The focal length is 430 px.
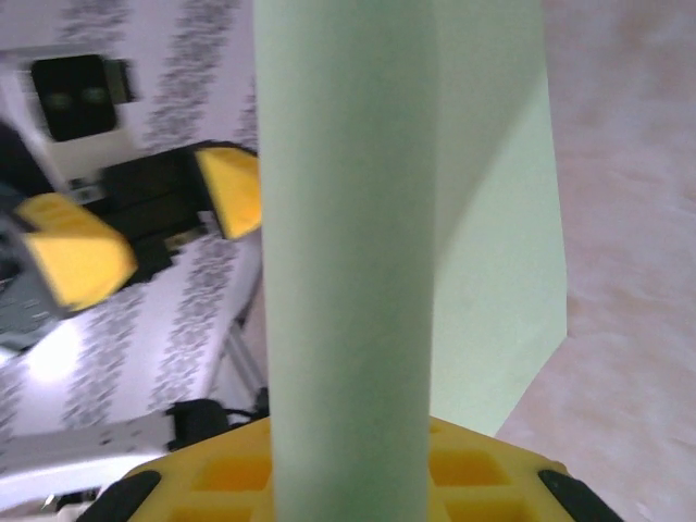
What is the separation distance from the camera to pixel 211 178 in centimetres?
26.2

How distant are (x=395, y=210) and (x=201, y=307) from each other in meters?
0.796

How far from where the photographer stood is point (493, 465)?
68mm

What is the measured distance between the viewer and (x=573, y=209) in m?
0.314

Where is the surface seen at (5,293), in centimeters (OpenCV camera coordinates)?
(-22.9, 1.8, 28.3)

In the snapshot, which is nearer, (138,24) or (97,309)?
(138,24)

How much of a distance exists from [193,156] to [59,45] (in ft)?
1.622

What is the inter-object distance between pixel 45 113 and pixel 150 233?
0.269 feet

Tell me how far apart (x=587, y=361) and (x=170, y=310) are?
680 millimetres

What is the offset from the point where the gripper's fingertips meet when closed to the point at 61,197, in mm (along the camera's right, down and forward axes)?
(-138, -68, 109)

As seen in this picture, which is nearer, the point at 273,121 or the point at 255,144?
the point at 273,121

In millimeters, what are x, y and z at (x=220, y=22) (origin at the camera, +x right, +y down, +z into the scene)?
(-201, -381, 664)

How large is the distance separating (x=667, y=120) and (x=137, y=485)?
1.129 feet

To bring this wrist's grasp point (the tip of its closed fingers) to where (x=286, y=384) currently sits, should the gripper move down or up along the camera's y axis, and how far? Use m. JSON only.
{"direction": "up", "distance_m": 0.020}

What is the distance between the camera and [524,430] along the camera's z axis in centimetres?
30.6

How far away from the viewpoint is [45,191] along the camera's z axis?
27.2cm

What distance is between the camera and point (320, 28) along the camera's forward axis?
0.047 m

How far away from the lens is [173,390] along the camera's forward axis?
81.6cm

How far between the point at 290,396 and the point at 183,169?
0.253 meters

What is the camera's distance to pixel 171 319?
771 mm

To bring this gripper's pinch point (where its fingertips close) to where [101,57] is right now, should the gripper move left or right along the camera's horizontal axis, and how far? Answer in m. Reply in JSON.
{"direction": "left", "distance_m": 0.131}

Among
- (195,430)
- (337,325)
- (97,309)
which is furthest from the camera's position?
(97,309)

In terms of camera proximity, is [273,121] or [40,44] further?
[40,44]

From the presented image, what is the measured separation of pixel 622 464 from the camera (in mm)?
252

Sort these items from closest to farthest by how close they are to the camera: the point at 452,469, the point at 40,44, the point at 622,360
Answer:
the point at 452,469 < the point at 622,360 < the point at 40,44

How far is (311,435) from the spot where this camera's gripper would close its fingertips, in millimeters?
44

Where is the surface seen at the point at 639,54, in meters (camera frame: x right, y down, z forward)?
(0.206, -0.149, 0.299)
